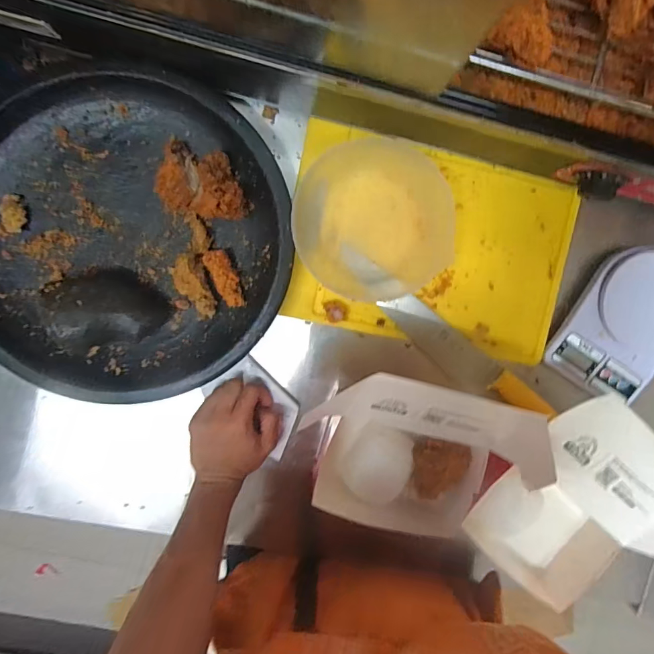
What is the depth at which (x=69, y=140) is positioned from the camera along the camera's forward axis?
443mm

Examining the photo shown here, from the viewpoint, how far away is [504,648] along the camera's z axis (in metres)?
0.316

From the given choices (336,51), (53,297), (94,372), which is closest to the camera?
(336,51)

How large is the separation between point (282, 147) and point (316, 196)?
3.52 inches

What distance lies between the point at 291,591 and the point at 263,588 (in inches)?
1.51

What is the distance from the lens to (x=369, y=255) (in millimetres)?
487

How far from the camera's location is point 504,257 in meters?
0.490

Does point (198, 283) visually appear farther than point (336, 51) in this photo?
Yes

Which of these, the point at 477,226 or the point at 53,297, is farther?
the point at 477,226

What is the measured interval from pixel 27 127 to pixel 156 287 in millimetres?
202

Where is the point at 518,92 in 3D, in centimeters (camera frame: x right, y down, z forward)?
(17.5, -21.5, 34.6)

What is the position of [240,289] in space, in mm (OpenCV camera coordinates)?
(-95, -44, 469)

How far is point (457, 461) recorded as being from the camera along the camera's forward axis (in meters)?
0.509

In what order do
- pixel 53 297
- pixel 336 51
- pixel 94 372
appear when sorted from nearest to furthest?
pixel 336 51, pixel 53 297, pixel 94 372

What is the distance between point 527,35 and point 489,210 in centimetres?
23.0

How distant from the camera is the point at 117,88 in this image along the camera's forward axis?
0.425 meters

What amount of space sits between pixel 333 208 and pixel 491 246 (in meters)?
0.201

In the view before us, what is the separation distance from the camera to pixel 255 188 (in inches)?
17.69

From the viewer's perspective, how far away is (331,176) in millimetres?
450

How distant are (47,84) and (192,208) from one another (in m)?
0.186

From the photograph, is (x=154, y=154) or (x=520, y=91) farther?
(x=154, y=154)

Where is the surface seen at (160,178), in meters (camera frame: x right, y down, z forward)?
(-0.178, -0.162, 0.449)

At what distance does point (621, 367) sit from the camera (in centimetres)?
50.1
